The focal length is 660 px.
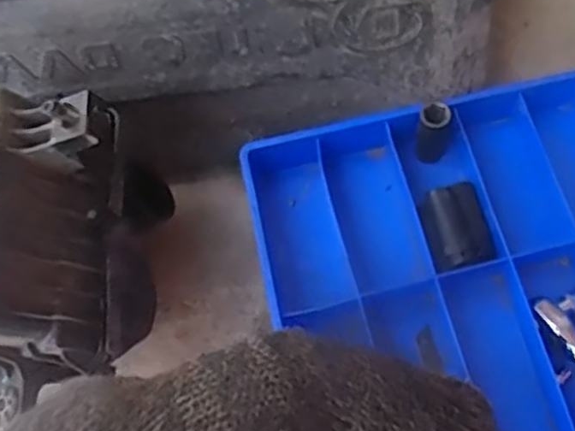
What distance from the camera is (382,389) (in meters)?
0.137

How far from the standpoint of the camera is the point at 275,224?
0.655 metres

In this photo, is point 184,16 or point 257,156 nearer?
point 184,16

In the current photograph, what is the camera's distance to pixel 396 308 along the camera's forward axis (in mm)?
598

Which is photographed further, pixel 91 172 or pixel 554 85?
pixel 554 85

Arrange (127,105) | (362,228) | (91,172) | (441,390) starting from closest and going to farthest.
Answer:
(441,390)
(91,172)
(127,105)
(362,228)

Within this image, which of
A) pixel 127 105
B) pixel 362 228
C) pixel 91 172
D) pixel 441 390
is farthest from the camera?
pixel 362 228

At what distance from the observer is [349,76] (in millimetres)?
630

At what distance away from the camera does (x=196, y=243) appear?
67.7cm

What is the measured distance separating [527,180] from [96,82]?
0.435 m

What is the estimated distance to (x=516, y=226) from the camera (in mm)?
666

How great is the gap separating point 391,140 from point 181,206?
220 millimetres

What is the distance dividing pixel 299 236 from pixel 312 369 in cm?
52.4

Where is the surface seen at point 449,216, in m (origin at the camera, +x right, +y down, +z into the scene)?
(0.155, 0.001, 0.614)

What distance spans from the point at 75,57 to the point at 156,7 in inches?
3.34

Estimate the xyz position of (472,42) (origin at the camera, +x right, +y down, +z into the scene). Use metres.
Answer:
(0.179, -0.168, 0.612)

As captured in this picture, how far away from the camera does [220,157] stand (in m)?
0.686

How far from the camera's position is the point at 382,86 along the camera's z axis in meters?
0.627

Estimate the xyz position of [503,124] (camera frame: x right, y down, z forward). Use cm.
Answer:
(23.0, -9.7, 67.1)

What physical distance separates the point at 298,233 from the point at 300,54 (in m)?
0.177

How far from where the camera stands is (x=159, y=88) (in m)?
0.610

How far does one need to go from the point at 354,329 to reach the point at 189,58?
0.928ft

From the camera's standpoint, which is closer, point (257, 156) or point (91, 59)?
point (91, 59)
